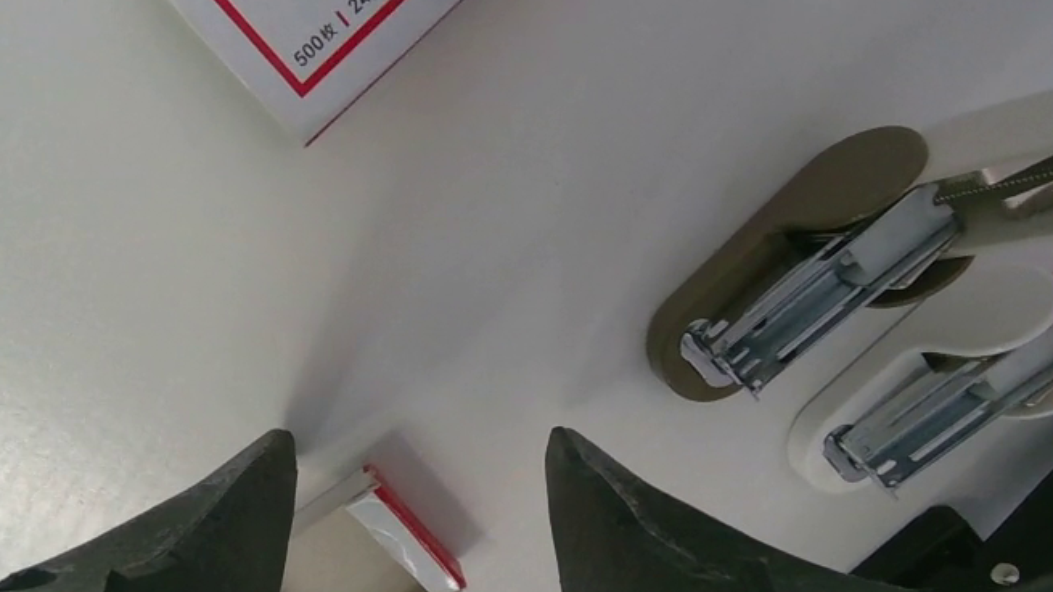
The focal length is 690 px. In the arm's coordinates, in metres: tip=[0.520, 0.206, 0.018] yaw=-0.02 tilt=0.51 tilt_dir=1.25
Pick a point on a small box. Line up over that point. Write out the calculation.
Small box: pixel (309, 36)
Where the gripper would land: (414, 425)
Gap right in the image ≈ -0.019 m
Gap up in the image ≈ 0.079 m
Image right, in the arm's axes = (cos(yaw), sin(yaw)) = (cos(-0.02), sin(-0.02)) = (1.000, -0.020)
Image up, in the arm's axes = (-sin(yaw), cos(yaw)) = (0.020, 1.000)
Move = gap right · image right + gap up · image up = -0.019 · (1.000, -0.020) + 0.079 · (0.020, 1.000) = (-0.017, 0.079) m
Goal = tip + move = (0.520, 0.206) + (-0.017, 0.079) = (0.503, 0.285) m
Length of the move = √((-0.017)² + 0.079²) = 0.081 m
Already lined up (within 0.02 m)? 0.081 ≥ 0.02, so no
